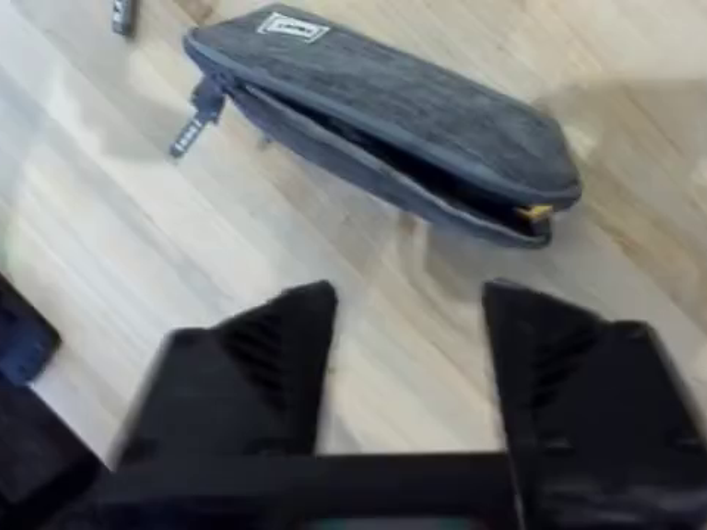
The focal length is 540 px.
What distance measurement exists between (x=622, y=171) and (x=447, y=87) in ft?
0.391

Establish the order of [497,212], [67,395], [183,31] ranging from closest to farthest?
[497,212]
[183,31]
[67,395]

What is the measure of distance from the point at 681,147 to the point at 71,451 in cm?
205.6

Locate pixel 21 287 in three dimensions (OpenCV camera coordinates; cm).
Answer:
(-28.5, 2.0, 49.6)

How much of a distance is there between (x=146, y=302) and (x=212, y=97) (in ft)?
0.730

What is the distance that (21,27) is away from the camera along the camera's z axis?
428mm

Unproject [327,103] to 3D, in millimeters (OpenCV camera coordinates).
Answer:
(-12, -77, 258)

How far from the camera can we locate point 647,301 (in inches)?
12.60

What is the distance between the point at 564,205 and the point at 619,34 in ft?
0.384

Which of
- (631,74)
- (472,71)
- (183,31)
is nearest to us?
(631,74)

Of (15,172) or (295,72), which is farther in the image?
(15,172)

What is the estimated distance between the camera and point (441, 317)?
0.370m

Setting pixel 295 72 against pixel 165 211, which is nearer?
pixel 295 72

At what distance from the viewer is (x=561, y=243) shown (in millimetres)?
329

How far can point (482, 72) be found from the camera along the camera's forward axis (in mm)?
321

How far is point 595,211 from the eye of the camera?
1.042 ft

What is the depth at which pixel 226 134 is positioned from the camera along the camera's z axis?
39.3cm

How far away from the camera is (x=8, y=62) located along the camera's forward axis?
440 mm

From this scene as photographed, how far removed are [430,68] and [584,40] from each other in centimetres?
9.1

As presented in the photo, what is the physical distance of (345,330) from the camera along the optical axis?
0.399m

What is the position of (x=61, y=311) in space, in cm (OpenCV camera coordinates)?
(-24.8, 4.0, 48.7)

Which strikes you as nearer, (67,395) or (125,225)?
(125,225)

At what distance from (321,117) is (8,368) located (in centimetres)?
41.0
